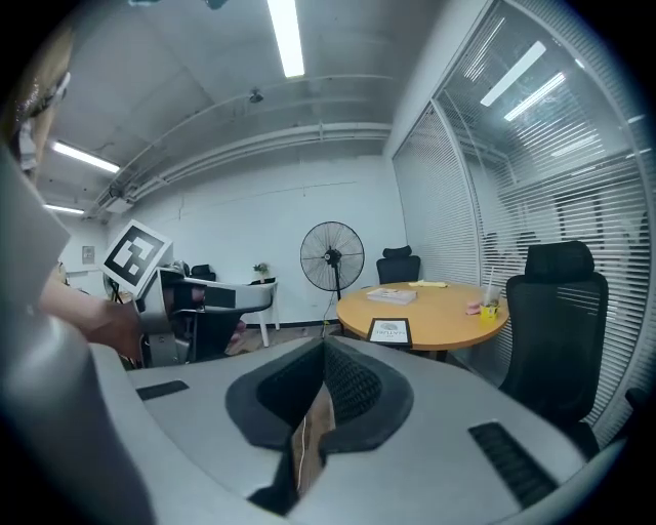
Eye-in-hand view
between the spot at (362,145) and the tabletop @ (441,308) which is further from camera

Comparing how far the spot at (362,145) and the tabletop @ (441,308) are from the camera, the farther is the spot at (362,145).

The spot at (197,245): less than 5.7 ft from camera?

no

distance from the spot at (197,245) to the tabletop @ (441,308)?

The estimated distance from the tabletop @ (441,308) to the spot at (197,245) is 11.0 ft.

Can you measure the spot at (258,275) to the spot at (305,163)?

The straight-line distance between the spot at (258,275) and the spot at (305,163) is 6.3 ft.

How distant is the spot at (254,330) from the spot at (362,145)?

The segment joining the spot at (362,145) and the spot at (254,330) has a length of 11.6 ft.

